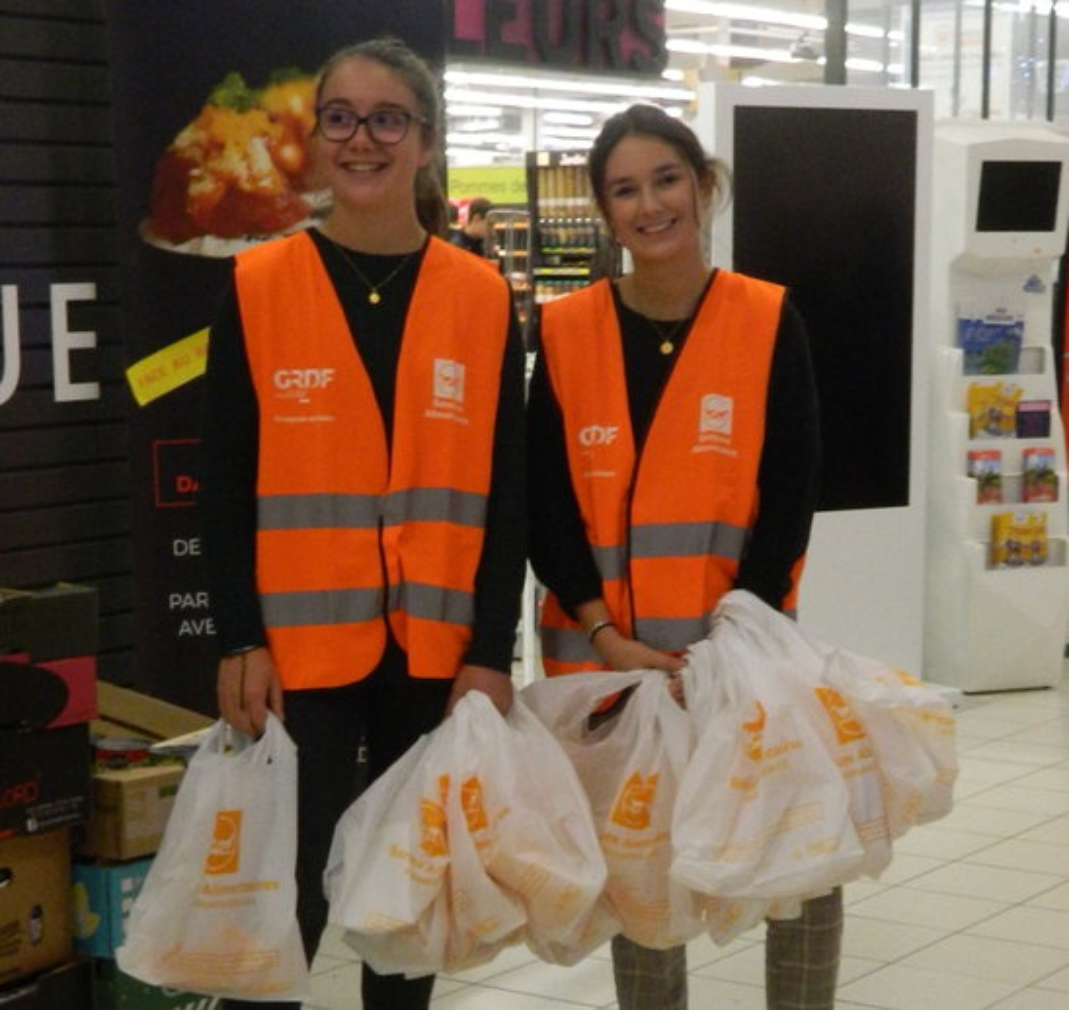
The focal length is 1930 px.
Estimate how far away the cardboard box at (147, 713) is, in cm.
365.2
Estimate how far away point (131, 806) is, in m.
3.279
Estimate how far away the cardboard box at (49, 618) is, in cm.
317.2
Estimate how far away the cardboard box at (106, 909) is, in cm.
328.7
